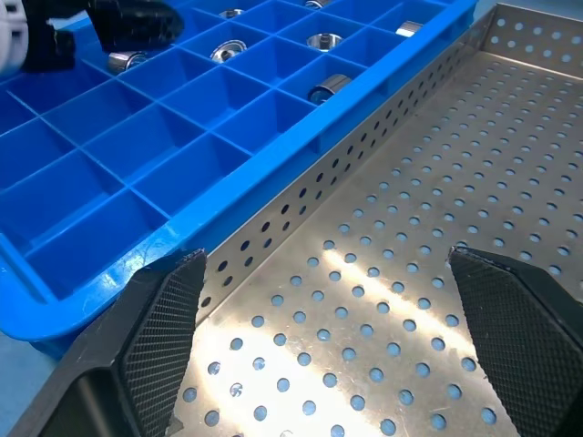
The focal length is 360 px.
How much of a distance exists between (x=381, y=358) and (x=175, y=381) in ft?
0.43

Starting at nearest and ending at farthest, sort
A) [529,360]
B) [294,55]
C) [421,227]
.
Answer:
[529,360]
[421,227]
[294,55]

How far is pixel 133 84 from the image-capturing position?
0.28 meters

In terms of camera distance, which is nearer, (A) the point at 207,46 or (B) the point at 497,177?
(B) the point at 497,177

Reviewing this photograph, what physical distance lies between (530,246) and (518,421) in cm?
18.0

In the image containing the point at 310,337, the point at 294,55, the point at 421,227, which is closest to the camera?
the point at 310,337

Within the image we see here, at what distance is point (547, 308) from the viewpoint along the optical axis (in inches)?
2.58

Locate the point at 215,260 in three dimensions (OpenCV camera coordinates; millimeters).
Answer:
(-34, 21, 173)

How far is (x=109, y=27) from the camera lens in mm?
225

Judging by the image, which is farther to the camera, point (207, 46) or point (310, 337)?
point (207, 46)

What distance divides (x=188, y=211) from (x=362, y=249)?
0.362ft

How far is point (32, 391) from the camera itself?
0.17 meters

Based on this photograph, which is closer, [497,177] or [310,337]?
[310,337]

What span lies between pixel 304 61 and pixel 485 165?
0.16 m

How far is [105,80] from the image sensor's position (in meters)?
0.27

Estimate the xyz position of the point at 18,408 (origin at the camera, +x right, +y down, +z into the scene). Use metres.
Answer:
(-0.123, 0.088, 0.165)

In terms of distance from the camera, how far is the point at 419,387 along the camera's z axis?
0.560 ft

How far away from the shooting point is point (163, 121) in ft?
0.83

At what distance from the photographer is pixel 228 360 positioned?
183mm

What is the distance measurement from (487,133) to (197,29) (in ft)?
0.92

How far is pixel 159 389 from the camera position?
0.07 metres

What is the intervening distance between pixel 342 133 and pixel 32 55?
0.20m

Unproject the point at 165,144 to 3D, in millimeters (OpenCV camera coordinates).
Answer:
(-88, -54, 263)
